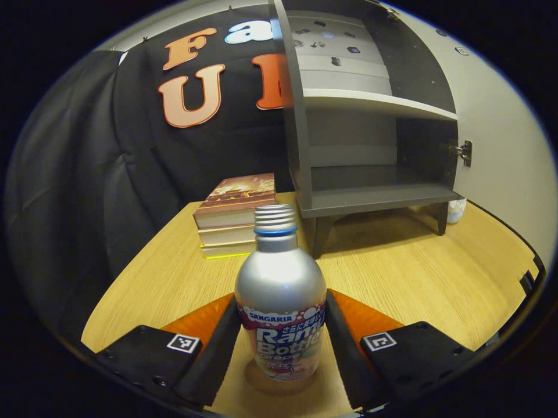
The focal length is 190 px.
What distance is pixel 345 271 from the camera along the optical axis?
0.315 meters

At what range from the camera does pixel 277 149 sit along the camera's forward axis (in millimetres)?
704

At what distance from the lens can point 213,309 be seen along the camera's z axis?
0.108 m

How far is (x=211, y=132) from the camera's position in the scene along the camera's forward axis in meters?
0.670

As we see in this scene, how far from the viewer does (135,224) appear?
0.690 m

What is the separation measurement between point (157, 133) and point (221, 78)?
0.395m

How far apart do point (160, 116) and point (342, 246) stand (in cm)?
90.8

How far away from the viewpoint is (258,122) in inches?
25.65

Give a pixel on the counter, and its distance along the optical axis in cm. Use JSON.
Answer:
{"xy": [403, 278], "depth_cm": 26.3}

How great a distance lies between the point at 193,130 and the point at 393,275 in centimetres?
85.2

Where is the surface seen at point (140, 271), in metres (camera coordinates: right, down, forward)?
(-0.347, 0.173, 0.349)

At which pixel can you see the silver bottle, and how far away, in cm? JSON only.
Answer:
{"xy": [280, 290], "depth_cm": 9.7}

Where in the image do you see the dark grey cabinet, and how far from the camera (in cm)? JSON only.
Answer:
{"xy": [357, 197], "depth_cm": 31.5}

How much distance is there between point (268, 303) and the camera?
0.314ft

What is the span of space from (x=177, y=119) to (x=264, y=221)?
2.638 feet

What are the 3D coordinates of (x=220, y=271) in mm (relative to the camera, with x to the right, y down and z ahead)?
(-124, 148, 358)

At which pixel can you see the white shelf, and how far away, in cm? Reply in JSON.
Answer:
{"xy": [374, 101], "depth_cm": 22.9}

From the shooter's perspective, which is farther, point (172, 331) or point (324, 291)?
point (324, 291)

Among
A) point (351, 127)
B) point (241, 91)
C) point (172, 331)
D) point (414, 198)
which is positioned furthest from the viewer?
point (241, 91)

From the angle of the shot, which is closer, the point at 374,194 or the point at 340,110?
the point at 374,194

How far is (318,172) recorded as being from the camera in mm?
485
